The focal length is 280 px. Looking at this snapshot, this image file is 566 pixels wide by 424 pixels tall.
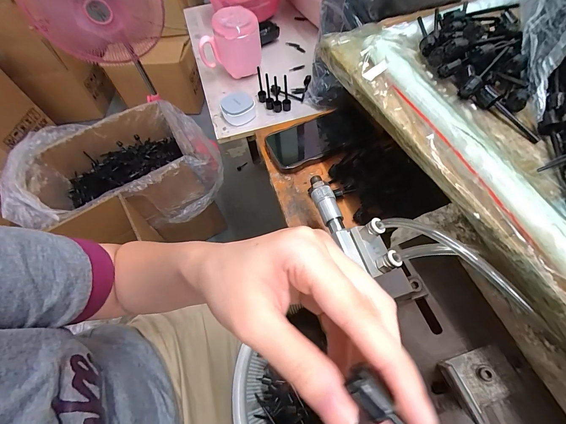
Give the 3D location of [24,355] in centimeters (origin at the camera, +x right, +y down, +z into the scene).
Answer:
(-18.3, 10.2, 19.5)

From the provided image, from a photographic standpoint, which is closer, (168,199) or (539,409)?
(539,409)

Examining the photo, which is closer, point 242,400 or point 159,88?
point 242,400

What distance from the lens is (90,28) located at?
0.783 meters

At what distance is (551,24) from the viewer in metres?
0.230

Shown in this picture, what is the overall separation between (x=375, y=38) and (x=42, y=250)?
36.8cm

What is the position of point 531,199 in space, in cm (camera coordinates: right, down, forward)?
(16.2, -0.8, 18.0)

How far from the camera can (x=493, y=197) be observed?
0.193 m

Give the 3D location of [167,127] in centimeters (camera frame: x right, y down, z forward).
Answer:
(-42.3, -30.9, 101.0)

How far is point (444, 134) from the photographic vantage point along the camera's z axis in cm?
22.5

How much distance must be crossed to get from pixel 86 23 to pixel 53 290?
884 millimetres

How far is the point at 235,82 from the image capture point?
53.0cm

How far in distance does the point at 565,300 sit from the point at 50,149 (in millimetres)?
1211

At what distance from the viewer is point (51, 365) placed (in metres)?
0.207

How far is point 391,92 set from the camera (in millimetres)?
266

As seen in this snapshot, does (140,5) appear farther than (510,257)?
Yes

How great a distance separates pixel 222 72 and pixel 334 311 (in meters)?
0.554

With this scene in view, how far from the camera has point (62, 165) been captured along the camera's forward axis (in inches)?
37.07

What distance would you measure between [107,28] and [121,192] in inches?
18.37

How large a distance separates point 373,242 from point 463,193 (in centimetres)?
8.0

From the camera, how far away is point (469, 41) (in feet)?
0.819

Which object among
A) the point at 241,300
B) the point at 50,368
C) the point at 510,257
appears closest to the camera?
the point at 241,300

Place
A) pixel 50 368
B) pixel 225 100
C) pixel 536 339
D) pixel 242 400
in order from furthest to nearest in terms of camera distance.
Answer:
pixel 225 100
pixel 242 400
pixel 536 339
pixel 50 368
